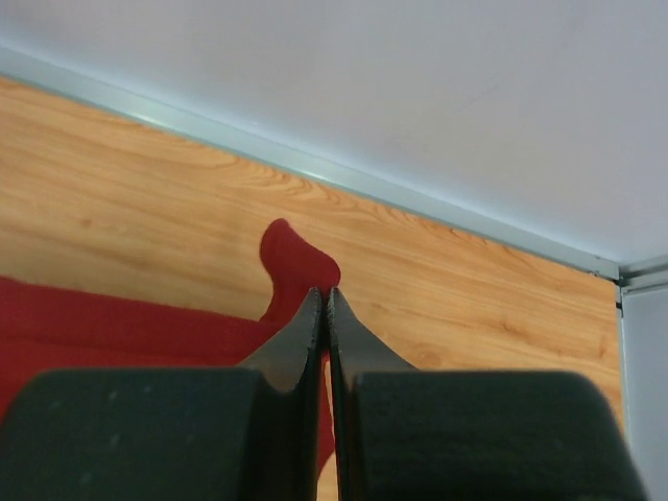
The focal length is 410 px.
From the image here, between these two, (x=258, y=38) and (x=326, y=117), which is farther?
(x=326, y=117)

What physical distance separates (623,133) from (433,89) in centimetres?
15.0

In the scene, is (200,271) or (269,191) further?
(269,191)

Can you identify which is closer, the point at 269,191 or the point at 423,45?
the point at 423,45

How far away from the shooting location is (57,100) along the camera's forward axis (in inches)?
12.93

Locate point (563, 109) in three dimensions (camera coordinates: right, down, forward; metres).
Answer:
(0.171, -0.102, 0.293)

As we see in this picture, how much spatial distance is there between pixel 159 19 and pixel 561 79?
280mm

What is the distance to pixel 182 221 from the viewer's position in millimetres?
334

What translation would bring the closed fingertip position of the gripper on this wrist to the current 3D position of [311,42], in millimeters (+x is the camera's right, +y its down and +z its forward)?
(-11, -162, 128)

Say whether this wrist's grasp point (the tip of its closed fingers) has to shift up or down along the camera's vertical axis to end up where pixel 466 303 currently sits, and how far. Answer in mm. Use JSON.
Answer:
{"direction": "down", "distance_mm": 34}

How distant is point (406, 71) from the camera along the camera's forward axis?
0.939 feet

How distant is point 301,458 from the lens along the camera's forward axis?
6.3cm

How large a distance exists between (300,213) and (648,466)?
0.459 metres

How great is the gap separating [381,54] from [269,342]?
0.797 ft

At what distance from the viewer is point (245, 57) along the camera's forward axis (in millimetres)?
300

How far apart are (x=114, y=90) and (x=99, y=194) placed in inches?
3.80

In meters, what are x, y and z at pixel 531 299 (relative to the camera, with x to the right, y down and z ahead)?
(0.216, 0.054, 0.429)

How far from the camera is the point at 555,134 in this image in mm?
318

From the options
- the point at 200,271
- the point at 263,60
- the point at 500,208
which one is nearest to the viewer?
the point at 263,60

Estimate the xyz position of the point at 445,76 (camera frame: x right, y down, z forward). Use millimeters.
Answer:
(82, -122, 284)

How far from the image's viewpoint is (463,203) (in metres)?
0.435

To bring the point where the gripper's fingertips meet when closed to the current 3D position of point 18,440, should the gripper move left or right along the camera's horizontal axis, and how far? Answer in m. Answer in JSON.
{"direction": "left", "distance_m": 0.023}

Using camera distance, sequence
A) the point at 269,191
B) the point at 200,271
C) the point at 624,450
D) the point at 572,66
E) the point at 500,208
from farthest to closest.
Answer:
the point at 500,208 > the point at 269,191 > the point at 200,271 > the point at 572,66 > the point at 624,450

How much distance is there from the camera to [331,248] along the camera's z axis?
0.370 metres

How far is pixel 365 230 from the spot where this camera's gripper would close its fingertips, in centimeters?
24.4

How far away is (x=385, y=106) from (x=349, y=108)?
0.099 ft

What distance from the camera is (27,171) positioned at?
1.005ft
